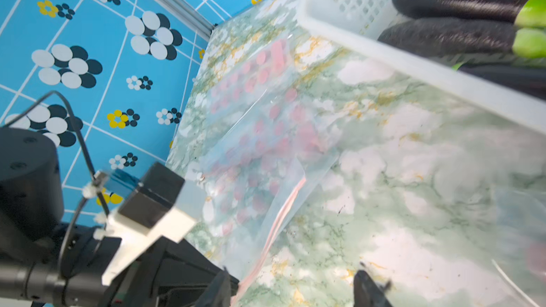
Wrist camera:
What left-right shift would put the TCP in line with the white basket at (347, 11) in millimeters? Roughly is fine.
Right by 77 mm
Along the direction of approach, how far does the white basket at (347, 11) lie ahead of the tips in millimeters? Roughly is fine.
Roughly 281 mm
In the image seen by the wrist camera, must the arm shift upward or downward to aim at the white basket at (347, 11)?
Up
